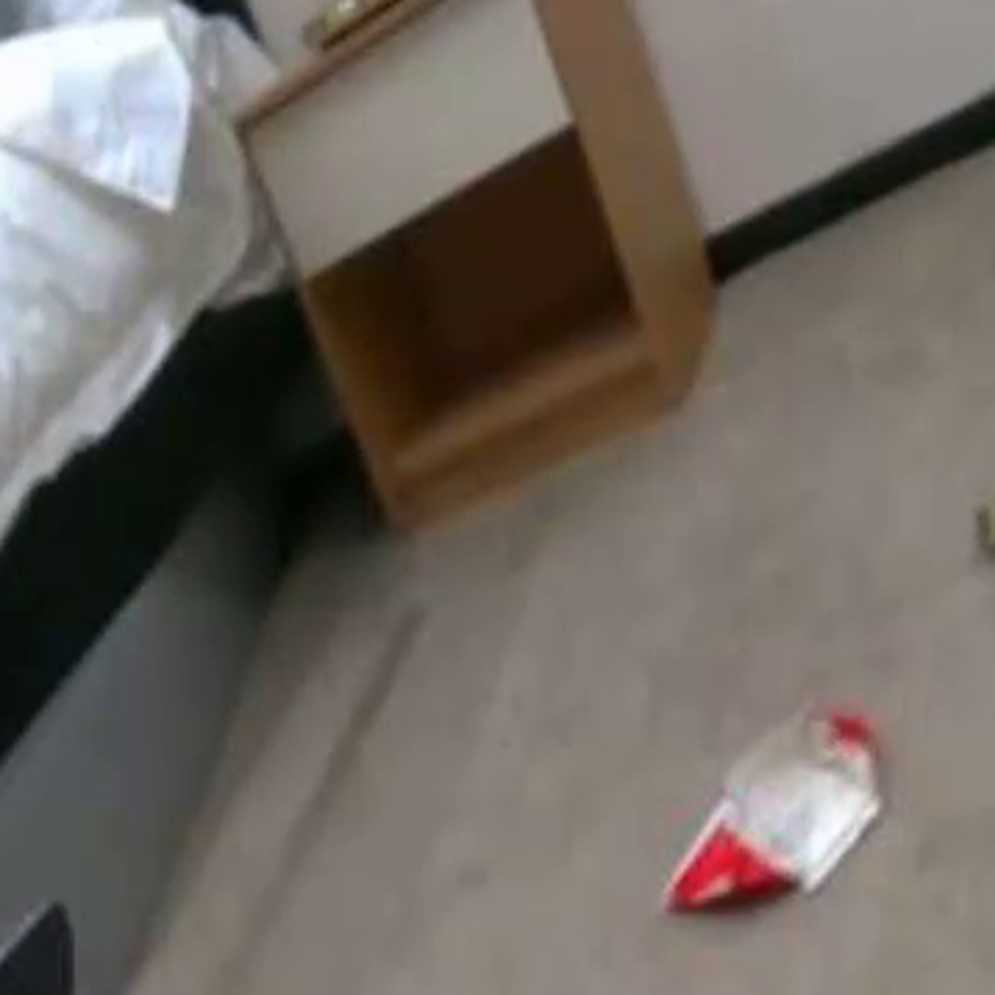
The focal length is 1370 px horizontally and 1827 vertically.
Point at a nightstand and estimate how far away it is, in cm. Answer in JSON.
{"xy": [468, 170], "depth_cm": 152.3}
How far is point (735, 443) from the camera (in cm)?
140.8
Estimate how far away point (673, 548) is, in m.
1.300
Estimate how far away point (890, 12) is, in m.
1.644
